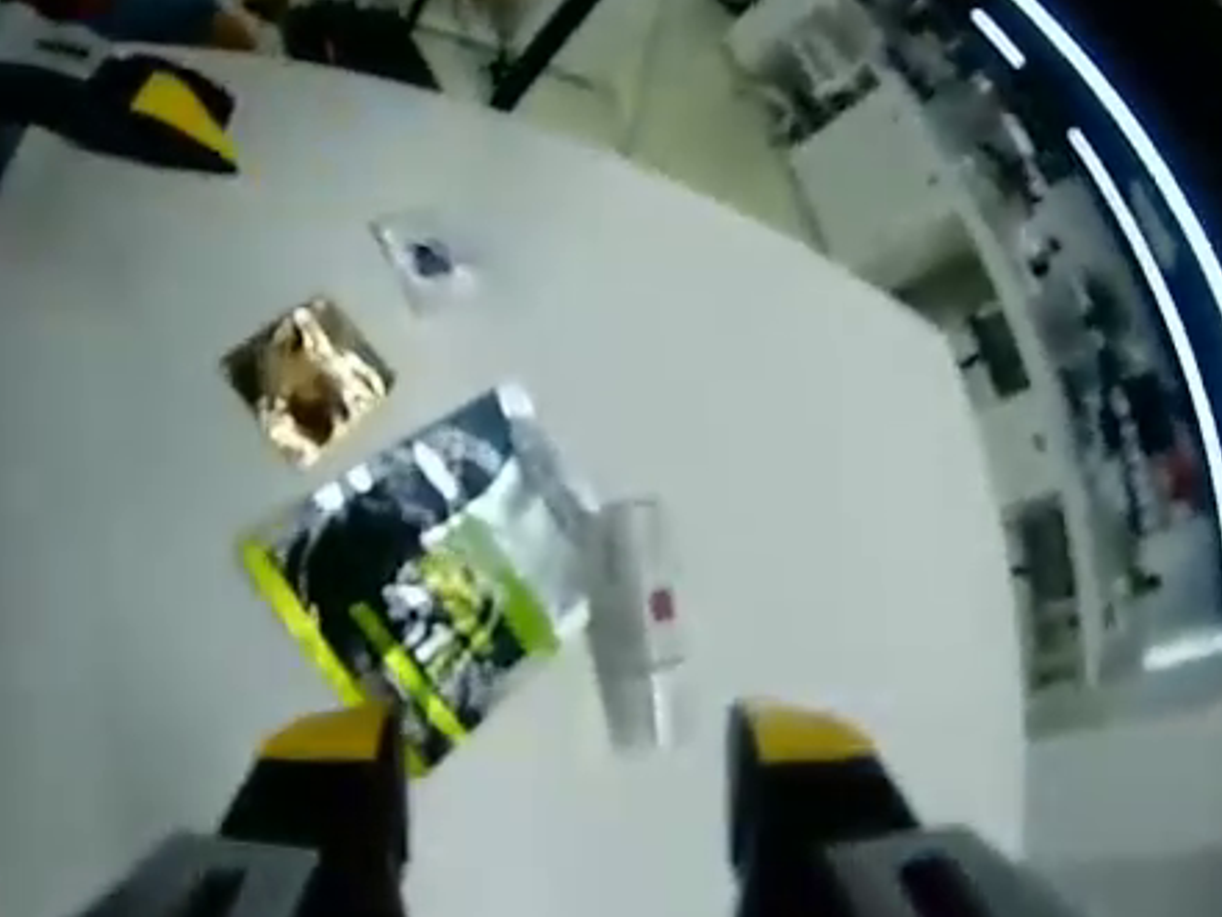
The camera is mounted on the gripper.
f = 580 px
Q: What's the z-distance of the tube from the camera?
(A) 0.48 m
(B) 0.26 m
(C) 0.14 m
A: (B) 0.26 m
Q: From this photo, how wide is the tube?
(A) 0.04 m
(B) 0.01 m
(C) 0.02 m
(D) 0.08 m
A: (A) 0.04 m
